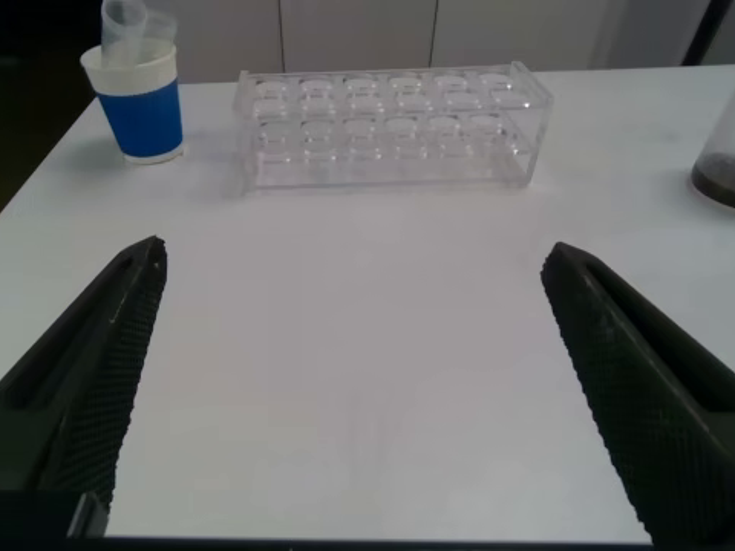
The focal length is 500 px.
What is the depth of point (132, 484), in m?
0.234
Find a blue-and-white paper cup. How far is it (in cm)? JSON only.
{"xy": [135, 89], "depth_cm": 40.2}
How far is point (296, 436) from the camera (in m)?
0.248
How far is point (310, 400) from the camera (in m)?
0.262
